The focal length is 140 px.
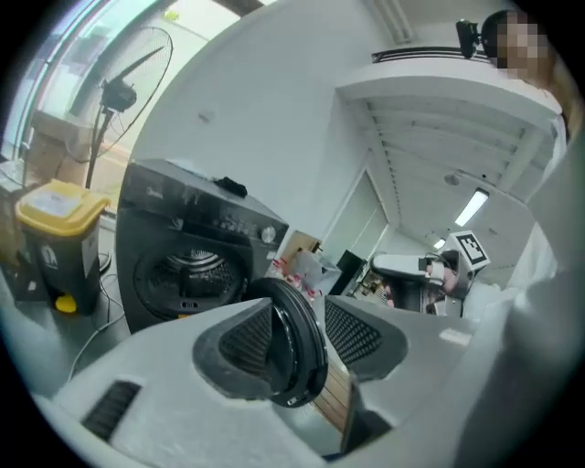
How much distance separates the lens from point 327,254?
8.931 feet

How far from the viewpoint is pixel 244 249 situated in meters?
0.502

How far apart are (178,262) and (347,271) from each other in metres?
2.518

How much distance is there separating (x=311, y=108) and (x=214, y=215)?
145.4 cm

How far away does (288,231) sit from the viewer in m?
1.672

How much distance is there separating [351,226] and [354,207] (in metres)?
0.438

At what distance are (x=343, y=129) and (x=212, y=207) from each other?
1824mm

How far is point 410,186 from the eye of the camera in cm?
234.8

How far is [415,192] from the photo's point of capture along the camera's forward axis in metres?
2.411

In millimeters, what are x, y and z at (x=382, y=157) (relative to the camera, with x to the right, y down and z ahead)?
(1555, -1341, 2088)

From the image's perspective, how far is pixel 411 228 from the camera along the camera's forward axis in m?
4.168

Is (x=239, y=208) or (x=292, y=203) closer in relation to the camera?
(x=239, y=208)

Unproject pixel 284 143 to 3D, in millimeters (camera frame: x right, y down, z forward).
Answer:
(-112, -830, 1159)

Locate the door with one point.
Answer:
[298,362]

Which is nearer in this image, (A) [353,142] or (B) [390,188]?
(A) [353,142]

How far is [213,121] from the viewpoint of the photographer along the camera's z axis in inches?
30.01

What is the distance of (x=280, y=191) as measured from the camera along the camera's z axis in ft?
4.501

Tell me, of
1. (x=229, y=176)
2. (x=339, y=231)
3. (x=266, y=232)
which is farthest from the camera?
(x=339, y=231)
